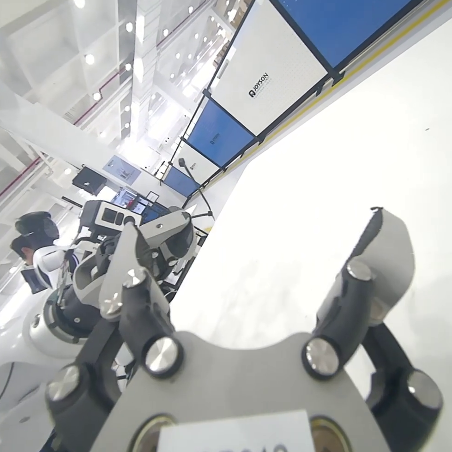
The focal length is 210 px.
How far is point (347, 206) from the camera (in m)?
0.256
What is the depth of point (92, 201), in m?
0.263
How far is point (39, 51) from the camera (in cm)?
384.6
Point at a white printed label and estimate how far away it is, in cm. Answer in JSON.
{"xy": [265, 440], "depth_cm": 4.4}
